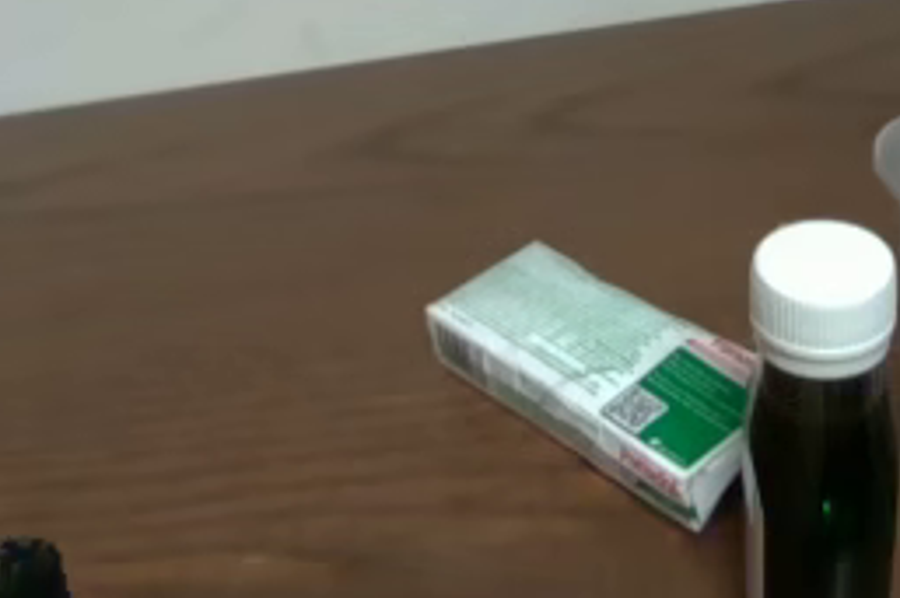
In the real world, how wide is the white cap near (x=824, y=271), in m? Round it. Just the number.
0.03
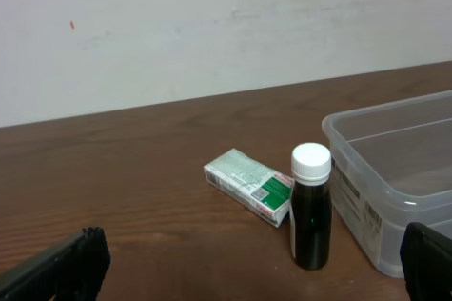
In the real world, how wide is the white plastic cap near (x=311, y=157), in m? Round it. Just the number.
0.03
